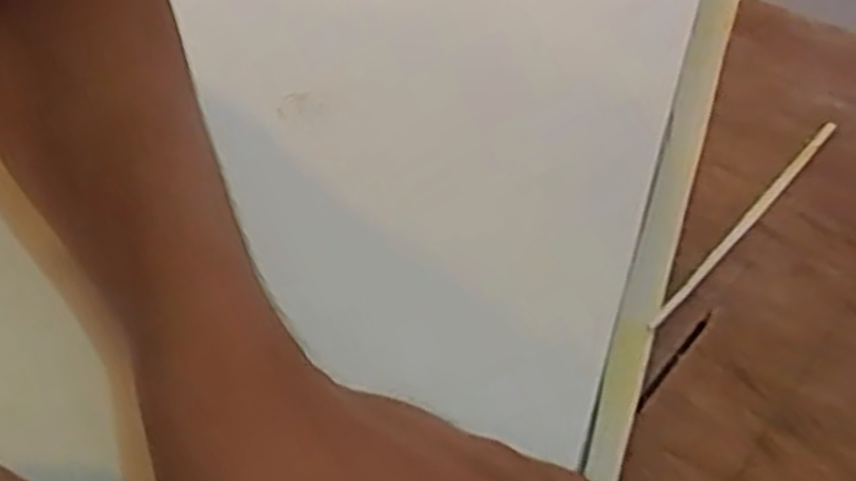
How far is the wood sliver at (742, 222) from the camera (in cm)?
36.9
